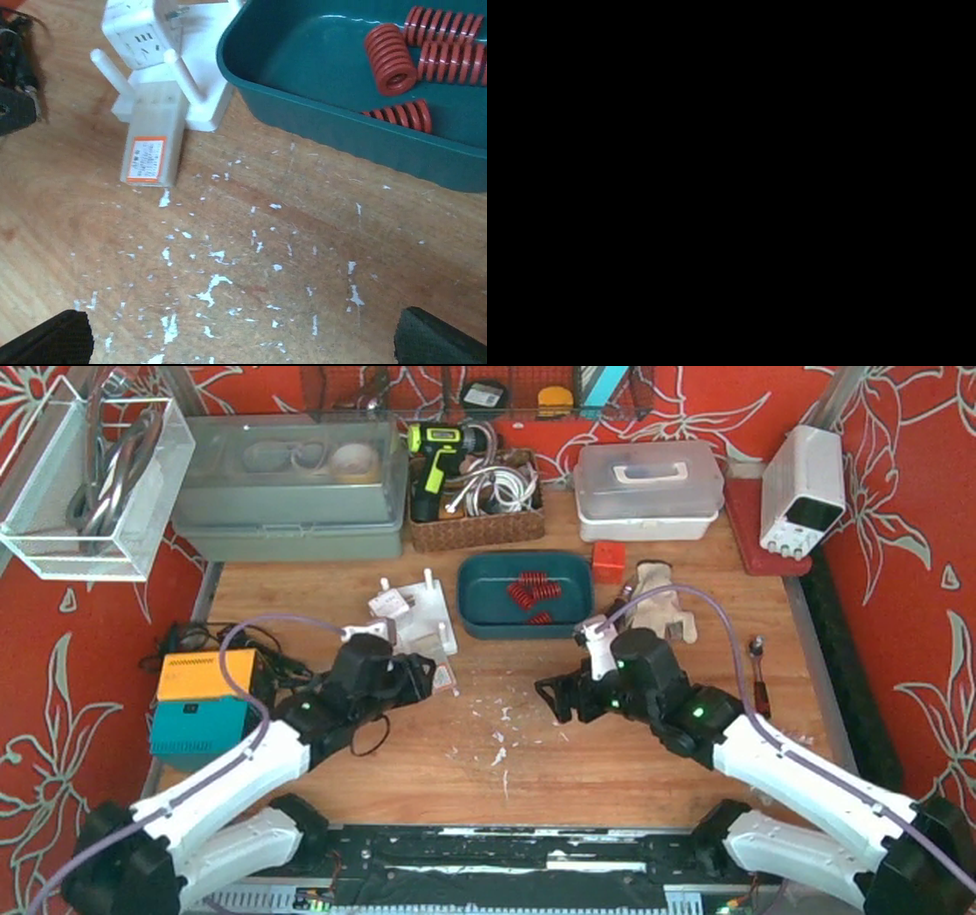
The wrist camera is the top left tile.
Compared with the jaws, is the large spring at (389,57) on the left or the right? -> right
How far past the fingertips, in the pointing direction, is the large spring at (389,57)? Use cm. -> 21.5
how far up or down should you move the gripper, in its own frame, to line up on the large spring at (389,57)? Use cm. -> 5.9 up
